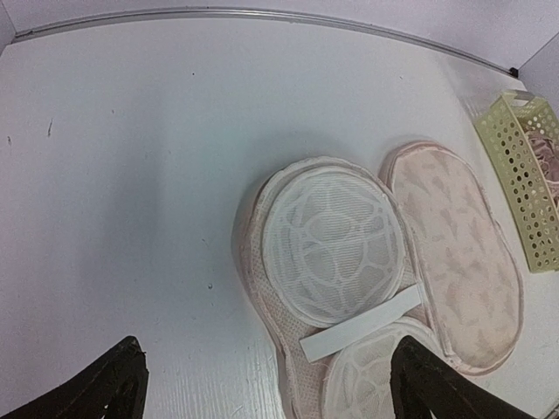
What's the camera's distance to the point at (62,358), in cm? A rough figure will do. 20 centimetres
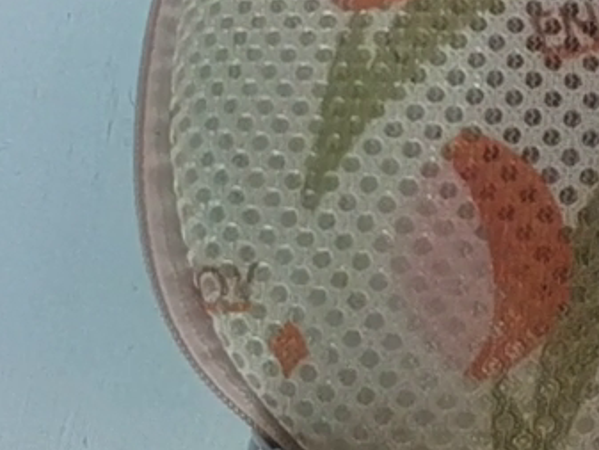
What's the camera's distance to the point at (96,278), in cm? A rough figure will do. 19 centimetres
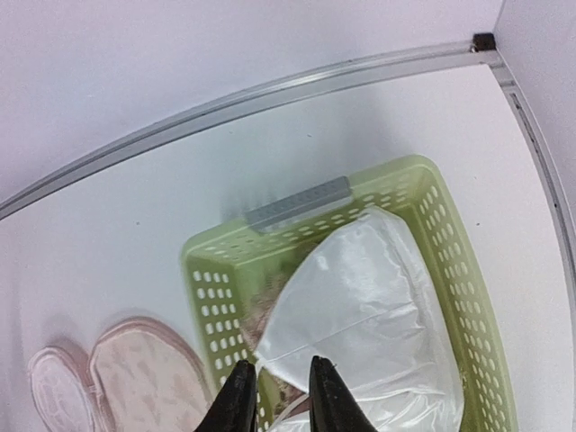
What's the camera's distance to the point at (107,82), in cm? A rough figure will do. 32 centimetres
